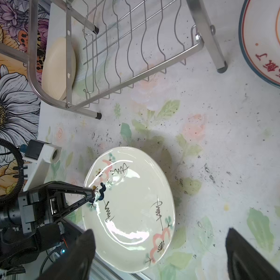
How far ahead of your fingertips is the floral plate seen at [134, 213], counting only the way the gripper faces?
17.3 cm
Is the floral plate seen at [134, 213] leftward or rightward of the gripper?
Left
